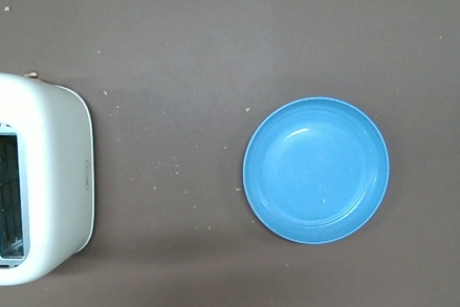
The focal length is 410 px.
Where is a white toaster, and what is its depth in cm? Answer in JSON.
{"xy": [8, 137], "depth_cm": 43.2}
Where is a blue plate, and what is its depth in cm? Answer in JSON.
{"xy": [315, 166], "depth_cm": 56.3}
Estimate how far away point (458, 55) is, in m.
0.55
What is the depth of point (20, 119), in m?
0.40
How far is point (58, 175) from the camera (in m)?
0.43
